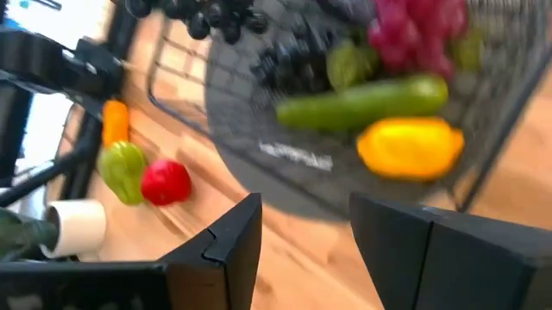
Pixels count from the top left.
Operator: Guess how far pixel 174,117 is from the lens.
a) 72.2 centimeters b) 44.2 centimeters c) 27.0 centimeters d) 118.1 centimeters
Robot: b
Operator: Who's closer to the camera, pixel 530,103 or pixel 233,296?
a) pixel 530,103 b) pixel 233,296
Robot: b
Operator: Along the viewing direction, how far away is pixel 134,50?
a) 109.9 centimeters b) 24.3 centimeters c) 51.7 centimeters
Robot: c
